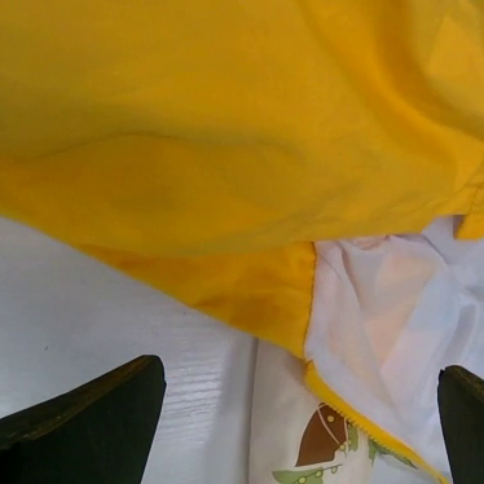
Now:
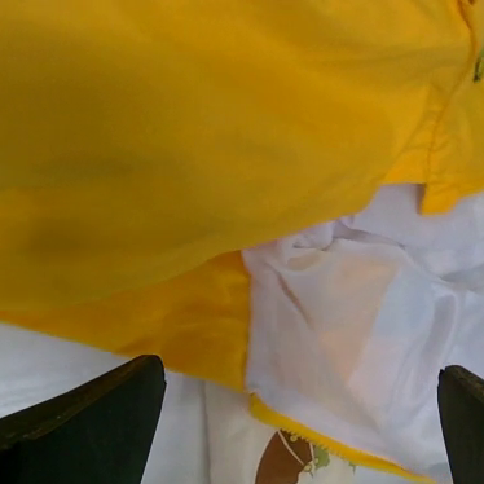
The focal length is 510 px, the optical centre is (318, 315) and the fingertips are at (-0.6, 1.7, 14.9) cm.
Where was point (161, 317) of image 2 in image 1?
[236, 280]
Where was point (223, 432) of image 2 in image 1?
[273, 401]
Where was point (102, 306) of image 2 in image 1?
[187, 260]
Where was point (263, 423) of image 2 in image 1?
[311, 395]
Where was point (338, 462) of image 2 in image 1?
[363, 450]
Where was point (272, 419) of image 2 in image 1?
[320, 391]
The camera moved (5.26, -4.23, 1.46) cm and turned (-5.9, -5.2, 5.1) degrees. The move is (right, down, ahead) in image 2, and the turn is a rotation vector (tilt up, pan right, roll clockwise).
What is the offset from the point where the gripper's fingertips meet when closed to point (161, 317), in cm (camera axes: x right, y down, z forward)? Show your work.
In image 1: (236, 280)
Lens distortion: small
With the camera's turn undone = (236, 280) rotated by (5.9, 5.2, -5.1) degrees = (277, 233)
Parallax in x = 277 − 161 = 116 px
Pixels from centre = 277 − 318 = -41 px
Depth = (focal length × move right − pixels from centre × move ahead) ÷ parallax = (510 × 5.26 − (-41) × 1.46) ÷ 116 = (2682.6 − (-59.86)) ÷ 116 = 2742.46 ÷ 116 = 23.6 cm
Right of the camera = (x − centre x) × depth ÷ focal length = (161 − 318) × 23.6 ÷ 510 = -7.3 cm
Down from the camera = (y − centre y) × depth ÷ focal length = (317 − 315) × 23.6 ÷ 510 = 0.1 cm
From the fingertips = (right, down, depth) − fingertips = (-7.3, 0.1, 23.6) − (-0.6, 1.7, 14.9) = (-6.7, -1.6, 8.7) cm
Would the fingertips close on that exact spot? no
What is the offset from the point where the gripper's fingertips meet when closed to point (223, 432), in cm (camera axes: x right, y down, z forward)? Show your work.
In image 1: (273, 401)
Lens distortion: small
With the camera's turn undone = (273, 401) rotated by (5.9, 5.2, -5.1) degrees = (325, 349)
Parallax in x = 325 − 223 = 102 px
Pixels from centre = 325 − 318 = 7 px
Depth = (focal length × move right − pixels from centre × move ahead) ÷ parallax = (510 × 5.26 − 7 × 1.46) ÷ 102 = (2682.6 − 10.22) ÷ 102 = 2672.38 ÷ 102 = 26.2 cm
Right of the camera = (x − centre x) × depth ÷ focal length = (223 − 318) × 26.2 ÷ 510 = -4.9 cm
Down from the camera = (y − centre y) × depth ÷ focal length = (432 − 315) × 26.2 ÷ 510 = 6.0 cm
From the fingertips = (right, down, depth) − fingertips = (-4.9, 6.0, 26.2) − (-0.6, 1.7, 14.9) = (-4.3, 4.3, 11.3) cm
Would the fingertips close on that exact spot? no
